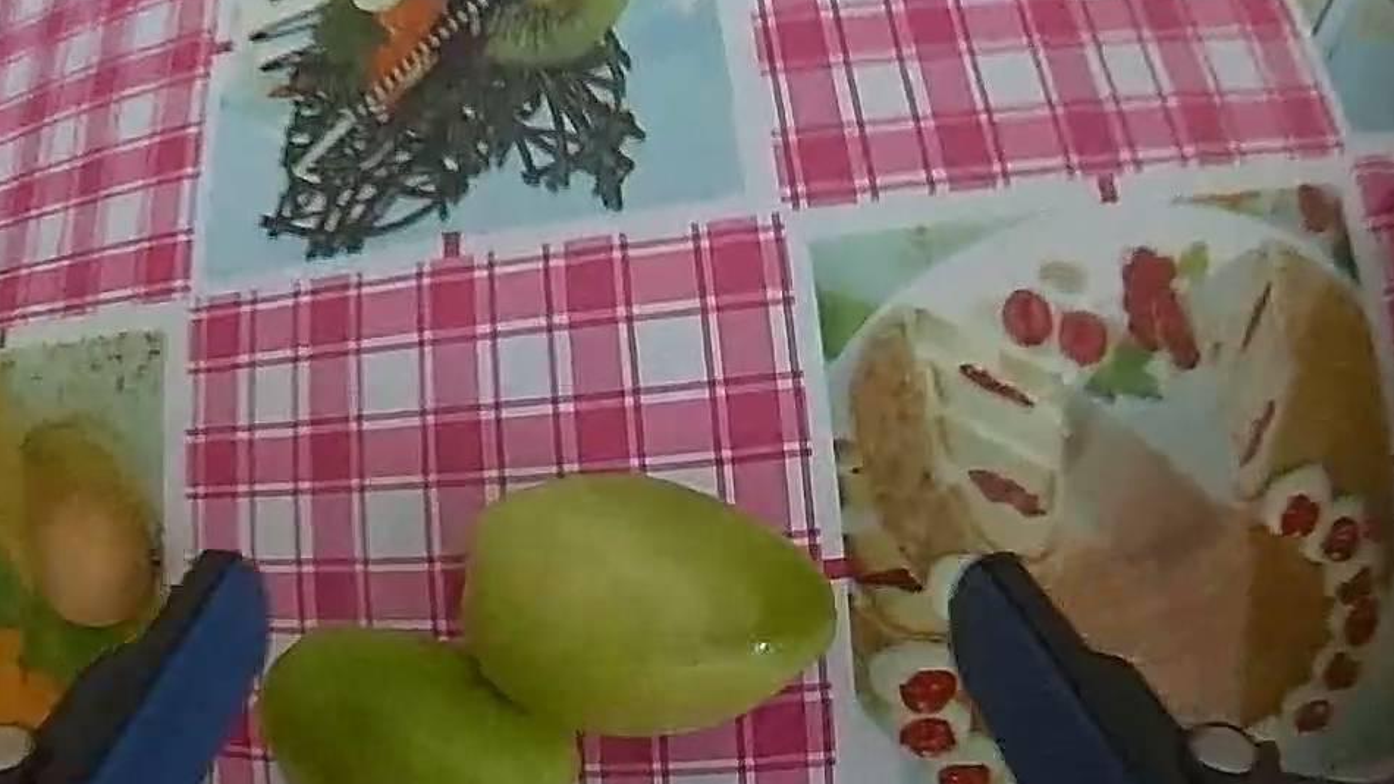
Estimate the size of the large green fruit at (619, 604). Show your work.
Actual size ≈ 5.2 cm
Edge pixels: (462, 604), (834, 604)
Apparent size = 834 - 462 = 372 px
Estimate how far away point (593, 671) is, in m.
0.113
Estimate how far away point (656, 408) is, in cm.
15.3
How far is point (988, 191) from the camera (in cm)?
15.0
